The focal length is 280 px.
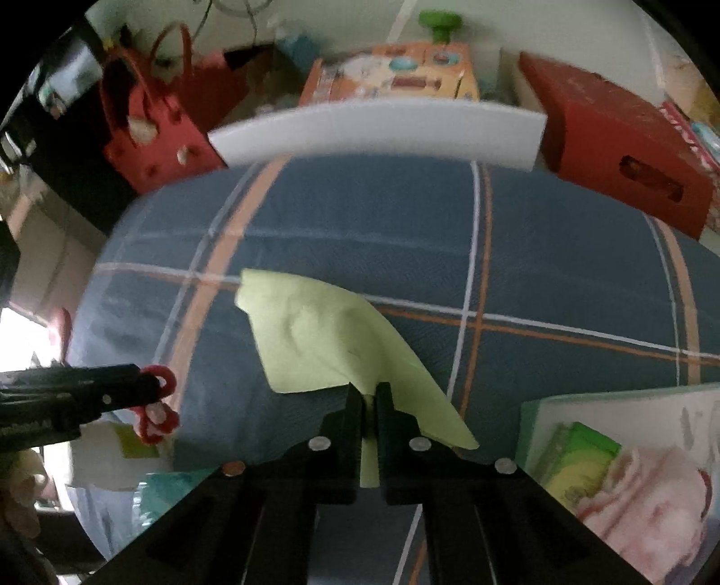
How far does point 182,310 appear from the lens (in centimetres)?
20.8

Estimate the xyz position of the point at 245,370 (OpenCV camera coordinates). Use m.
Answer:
(-0.082, 0.036, 0.176)

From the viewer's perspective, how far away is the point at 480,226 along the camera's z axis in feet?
0.59

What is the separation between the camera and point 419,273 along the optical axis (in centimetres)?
17.6

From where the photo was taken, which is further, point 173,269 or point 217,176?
point 217,176

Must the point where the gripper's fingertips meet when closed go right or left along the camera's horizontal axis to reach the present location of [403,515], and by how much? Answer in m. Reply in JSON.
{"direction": "right", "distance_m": 0.021}

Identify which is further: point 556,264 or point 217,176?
point 217,176

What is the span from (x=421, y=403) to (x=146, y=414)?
158 millimetres

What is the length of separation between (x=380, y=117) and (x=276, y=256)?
174 millimetres

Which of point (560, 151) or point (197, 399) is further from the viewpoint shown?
point (560, 151)

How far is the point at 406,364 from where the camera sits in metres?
0.13

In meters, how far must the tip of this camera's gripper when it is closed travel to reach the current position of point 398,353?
0.03

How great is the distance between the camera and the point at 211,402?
0.569 feet

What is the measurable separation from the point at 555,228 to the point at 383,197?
0.14 metres

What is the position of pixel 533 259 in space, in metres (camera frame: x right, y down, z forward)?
(0.116, -0.040, 0.163)

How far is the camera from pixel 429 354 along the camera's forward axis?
0.16 metres

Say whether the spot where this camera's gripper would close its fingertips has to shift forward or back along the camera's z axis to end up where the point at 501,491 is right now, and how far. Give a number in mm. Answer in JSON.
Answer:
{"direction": "back", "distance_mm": 75}

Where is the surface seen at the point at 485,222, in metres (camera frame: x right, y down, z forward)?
(0.088, -0.069, 0.181)

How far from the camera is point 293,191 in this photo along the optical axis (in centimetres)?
23.1

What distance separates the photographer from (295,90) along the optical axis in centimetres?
37.4

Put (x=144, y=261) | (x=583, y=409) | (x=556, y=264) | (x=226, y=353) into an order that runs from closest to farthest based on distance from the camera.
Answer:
(x=583, y=409) < (x=556, y=264) < (x=226, y=353) < (x=144, y=261)

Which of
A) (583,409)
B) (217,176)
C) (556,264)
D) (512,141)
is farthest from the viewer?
(217,176)

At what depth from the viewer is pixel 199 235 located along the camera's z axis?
0.24 metres

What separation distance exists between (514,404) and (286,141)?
340 mm

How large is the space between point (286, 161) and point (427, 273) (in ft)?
0.66

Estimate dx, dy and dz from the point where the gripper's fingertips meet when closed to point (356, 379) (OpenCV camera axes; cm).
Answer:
(-0.5, -0.9, -0.9)

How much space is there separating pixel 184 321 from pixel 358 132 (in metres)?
0.25
